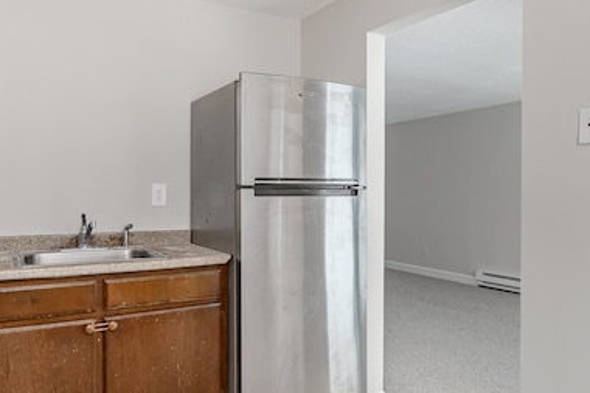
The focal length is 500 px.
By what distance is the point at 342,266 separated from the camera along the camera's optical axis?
2472 millimetres

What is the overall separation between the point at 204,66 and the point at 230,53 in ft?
0.63

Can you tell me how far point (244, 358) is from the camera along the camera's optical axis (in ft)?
7.45

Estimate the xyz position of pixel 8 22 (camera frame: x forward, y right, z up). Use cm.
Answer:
(245, -139, 84)

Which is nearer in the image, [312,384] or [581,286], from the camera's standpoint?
[581,286]

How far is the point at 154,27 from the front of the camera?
2797 mm

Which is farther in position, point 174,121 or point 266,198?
point 174,121

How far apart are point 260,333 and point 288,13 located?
76.7 inches

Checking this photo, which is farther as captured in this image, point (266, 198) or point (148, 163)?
point (148, 163)

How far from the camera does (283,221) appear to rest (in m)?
2.32

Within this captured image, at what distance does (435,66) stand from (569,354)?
3.12 meters

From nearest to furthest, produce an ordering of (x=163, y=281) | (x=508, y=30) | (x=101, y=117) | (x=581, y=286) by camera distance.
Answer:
(x=581, y=286) < (x=163, y=281) < (x=101, y=117) < (x=508, y=30)

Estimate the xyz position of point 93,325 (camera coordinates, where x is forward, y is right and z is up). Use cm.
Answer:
(206, -82, -53)

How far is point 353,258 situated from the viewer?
2508 millimetres

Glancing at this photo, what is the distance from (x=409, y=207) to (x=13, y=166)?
5.98 meters

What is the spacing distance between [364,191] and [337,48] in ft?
2.96

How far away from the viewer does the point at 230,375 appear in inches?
92.0

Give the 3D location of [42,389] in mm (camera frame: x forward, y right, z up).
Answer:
(1975, -985, -753)

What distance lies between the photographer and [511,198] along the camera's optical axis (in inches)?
234

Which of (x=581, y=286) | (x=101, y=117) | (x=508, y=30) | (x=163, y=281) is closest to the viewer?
(x=581, y=286)

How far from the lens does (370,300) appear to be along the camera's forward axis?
2.68 metres

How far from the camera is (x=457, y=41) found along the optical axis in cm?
362

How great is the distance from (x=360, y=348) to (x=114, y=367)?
118 cm
